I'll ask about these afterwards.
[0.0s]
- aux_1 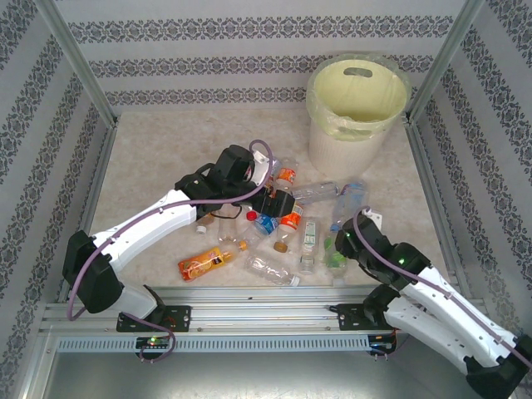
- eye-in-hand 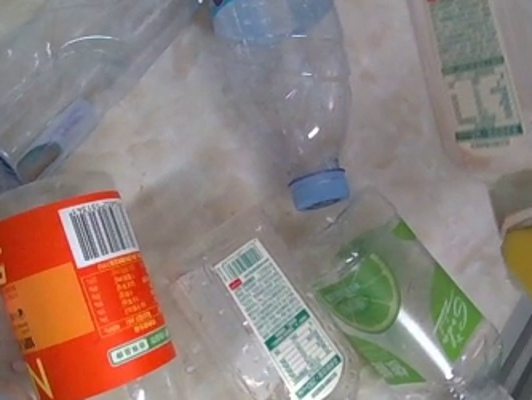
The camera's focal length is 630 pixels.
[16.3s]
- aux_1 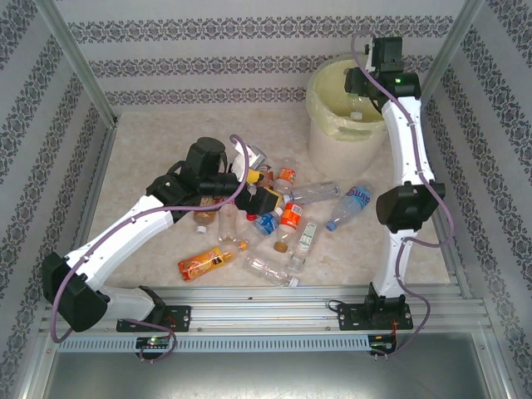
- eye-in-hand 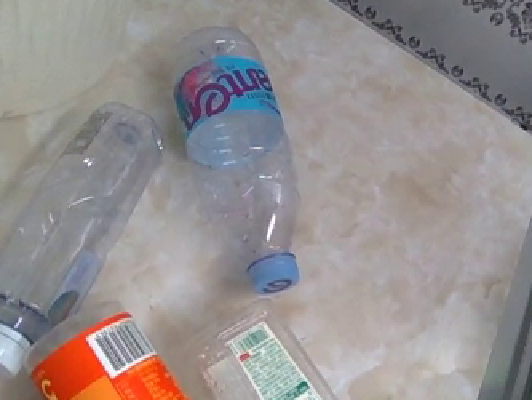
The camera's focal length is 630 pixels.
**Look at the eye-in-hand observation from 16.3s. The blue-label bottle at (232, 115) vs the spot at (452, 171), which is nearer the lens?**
the blue-label bottle at (232, 115)

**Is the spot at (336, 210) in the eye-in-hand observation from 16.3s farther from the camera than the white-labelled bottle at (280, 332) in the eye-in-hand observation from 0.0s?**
yes

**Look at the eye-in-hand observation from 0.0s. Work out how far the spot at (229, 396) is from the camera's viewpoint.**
320 mm

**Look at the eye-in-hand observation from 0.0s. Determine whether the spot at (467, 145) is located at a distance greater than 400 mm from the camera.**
no

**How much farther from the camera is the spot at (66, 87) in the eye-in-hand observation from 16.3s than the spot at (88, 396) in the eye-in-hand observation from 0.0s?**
210 mm

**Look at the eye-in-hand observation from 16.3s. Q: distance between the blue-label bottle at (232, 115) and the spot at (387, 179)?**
169 mm

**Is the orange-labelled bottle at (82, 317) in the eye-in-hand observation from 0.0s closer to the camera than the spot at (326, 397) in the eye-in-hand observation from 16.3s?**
yes

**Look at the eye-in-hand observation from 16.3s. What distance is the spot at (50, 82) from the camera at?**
435 mm

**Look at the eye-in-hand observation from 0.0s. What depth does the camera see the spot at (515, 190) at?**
251 mm

